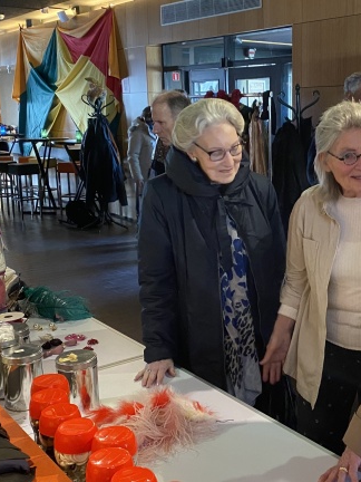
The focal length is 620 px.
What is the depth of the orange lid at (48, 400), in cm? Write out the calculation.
Opposite edges: (29, 413), (68, 391)
True size ≈ 8.9 cm
Size in the image = √((68 − 29)² + (413 − 391)²) = 45 px
Depth = focal length × true size ÷ size in the image = 620 × 8.9 ÷ 45 = 122.6 cm
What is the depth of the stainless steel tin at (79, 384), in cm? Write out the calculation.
Opposite edges: (83, 349), (84, 412)
True size ≈ 15.0 cm
Size in the image = √((84 − 83)² + (412 − 349)²) = 63 px
Depth = focal length × true size ÷ size in the image = 620 × 15.0 ÷ 63 = 147.6 cm
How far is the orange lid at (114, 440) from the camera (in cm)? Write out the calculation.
Opposite edges: (93, 438), (137, 443)
True size ≈ 7.8 cm
Size in the image = √((137 − 93)² + (443 − 438)²) = 44 px
Depth = focal length × true size ÷ size in the image = 620 × 7.8 ÷ 44 = 109.9 cm
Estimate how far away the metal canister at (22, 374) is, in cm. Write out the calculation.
Opposite edges: (21, 344), (25, 412)
True size ≈ 16.5 cm
Size in the image = √((25 − 21)² + (412 − 344)²) = 68 px
Depth = focal length × true size ÷ size in the image = 620 × 16.5 ÷ 68 = 150.4 cm
